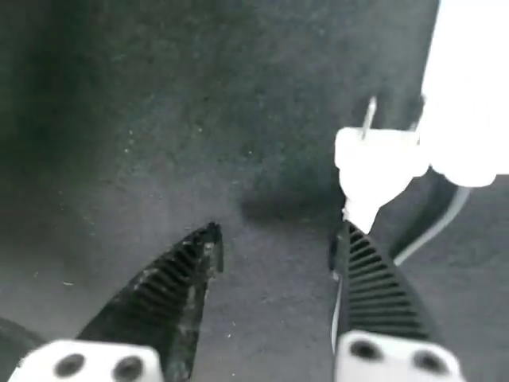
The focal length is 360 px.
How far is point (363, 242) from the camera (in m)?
0.110
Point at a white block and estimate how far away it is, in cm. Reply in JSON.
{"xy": [469, 87], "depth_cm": 8.7}
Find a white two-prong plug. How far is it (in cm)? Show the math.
Position in the image: (374, 169)
Opposite edges: (336, 134), (399, 194)
Size in the image = sqrt((399 - 336)**2 + (194 - 134)**2) = 87 px
Actual size ~ 2.7 cm
Distance = focal length * actual size / size in the image = 360 * 2.7 / 87 = 11.2 cm
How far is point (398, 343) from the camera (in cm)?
7.6
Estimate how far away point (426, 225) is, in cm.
12.8
